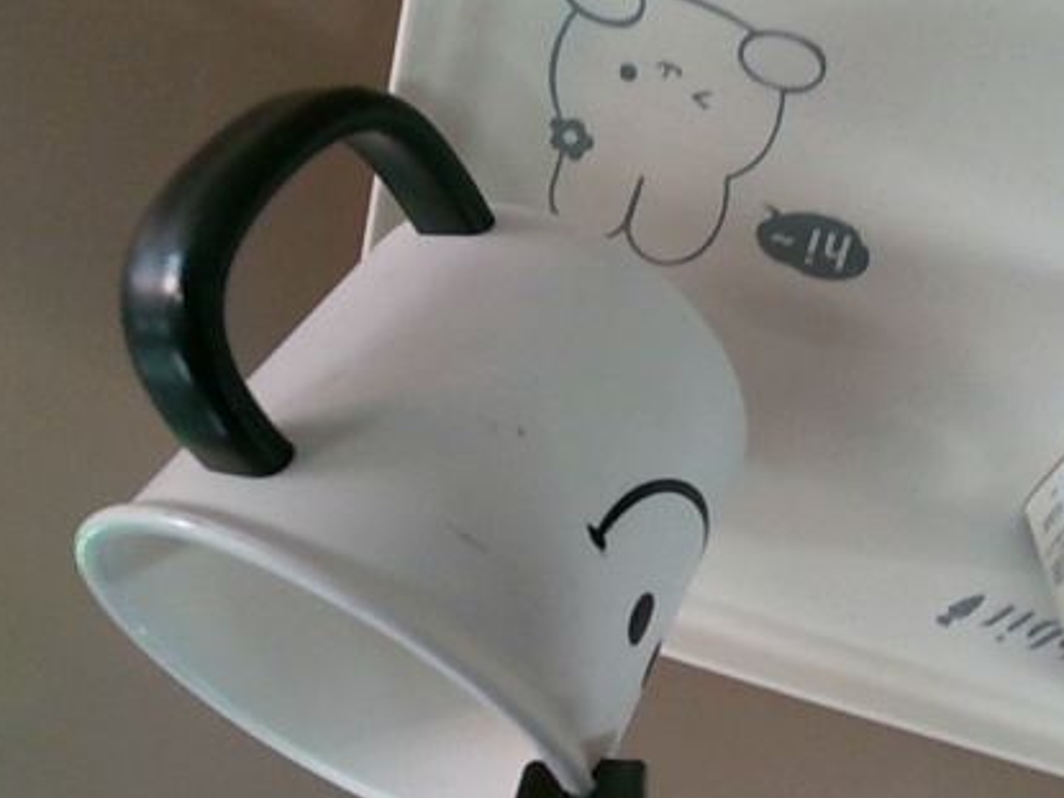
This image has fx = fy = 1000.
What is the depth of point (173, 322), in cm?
11.6
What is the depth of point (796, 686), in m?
0.32
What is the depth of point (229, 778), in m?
0.41
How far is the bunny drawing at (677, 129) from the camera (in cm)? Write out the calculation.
True span ~ 5.1 cm
Endpoints: (548, 78), (758, 161)
Span in the image = sqrt((758 - 548)**2 + (161 - 78)**2) = 226 px
Depth = focal length * true span / span in the image = 1000 * 5.1 / 226 = 22.6 cm
